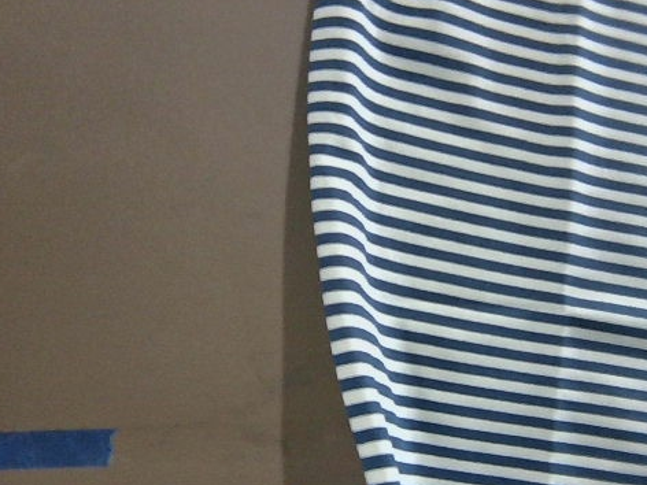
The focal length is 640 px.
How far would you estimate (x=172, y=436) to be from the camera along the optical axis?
0.581 feet

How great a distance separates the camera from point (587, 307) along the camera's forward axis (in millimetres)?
192

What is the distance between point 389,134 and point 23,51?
0.349 ft

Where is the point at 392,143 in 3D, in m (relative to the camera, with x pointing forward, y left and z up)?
(0.193, -0.021, 0.030)

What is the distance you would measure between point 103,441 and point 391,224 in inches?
3.99

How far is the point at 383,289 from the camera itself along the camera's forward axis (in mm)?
187

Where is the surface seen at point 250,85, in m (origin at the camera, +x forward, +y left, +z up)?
(0.189, 0.021, 0.046)

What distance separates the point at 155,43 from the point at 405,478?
0.145 meters

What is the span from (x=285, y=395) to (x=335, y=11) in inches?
4.50

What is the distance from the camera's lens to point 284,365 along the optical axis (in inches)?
7.15

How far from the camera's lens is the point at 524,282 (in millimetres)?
191

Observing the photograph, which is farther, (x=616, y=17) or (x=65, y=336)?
(x=616, y=17)

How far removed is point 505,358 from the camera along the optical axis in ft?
0.616

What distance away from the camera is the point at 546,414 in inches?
7.36

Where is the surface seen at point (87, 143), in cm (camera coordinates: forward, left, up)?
(18.3, 6.6, 2.8)

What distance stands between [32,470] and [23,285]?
50 millimetres

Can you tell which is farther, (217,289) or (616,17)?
(616,17)

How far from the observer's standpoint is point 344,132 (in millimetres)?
188

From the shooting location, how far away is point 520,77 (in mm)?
199
